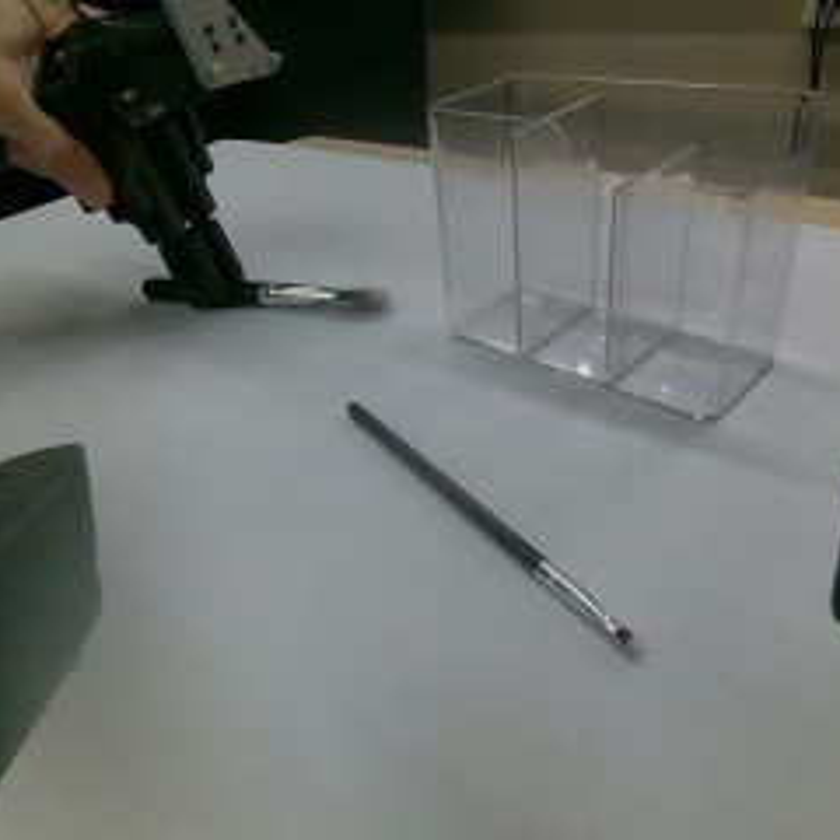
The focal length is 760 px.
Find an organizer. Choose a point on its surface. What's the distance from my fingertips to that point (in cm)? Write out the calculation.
Where the fingertips would meet: at (454, 462), depth ≈ 11.2 cm
Organizer: at (624, 183), depth ≈ 24.6 cm
Forward = object depth - fingertip depth = 24.6 - 11.2 = 13.4 cm
Right of the fingertips ≈ 6.6 cm
Down from the fingertips ≈ -8.3 cm
Distance = √(forward² + right² + down²) = √(13.4² + 6.6² + (-8.3)²) = 17.1 cm
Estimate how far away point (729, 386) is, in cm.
26.6
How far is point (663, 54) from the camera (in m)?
1.42
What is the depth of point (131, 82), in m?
0.33
